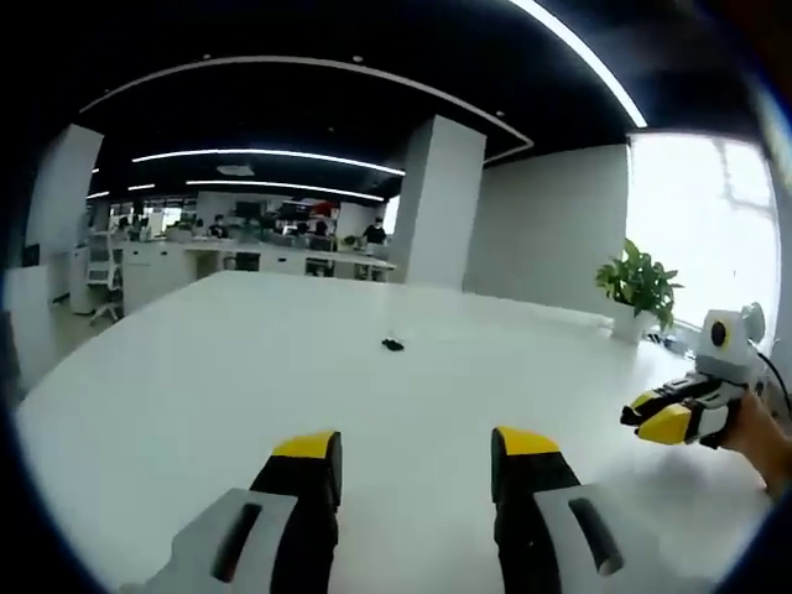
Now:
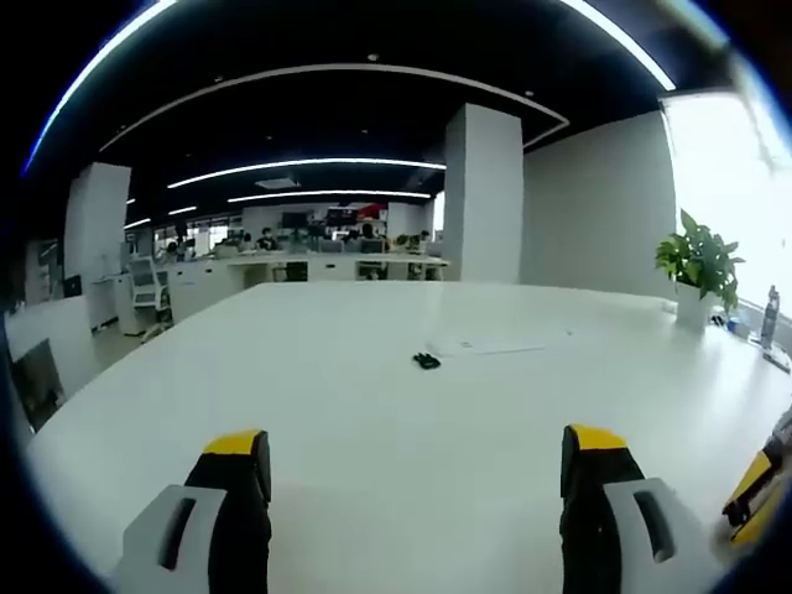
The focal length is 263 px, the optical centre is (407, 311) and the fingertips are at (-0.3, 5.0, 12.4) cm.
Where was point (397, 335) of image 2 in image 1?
[359, 330]
